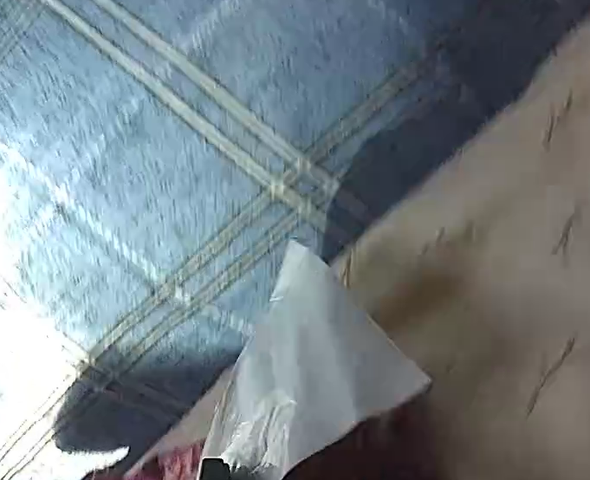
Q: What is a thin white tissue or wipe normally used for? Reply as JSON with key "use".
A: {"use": "wiping or cleaning"}
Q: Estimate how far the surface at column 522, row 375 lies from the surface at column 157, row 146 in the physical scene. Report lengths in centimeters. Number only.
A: 17.3
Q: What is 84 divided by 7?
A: 84 divided by 7 is 12.
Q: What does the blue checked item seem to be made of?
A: Soft woven fabric
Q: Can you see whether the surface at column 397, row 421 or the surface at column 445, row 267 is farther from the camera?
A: surface at column 445, row 267
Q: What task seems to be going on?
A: Handling a thin white sheet
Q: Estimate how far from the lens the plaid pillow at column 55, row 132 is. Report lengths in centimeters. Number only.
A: 22.3
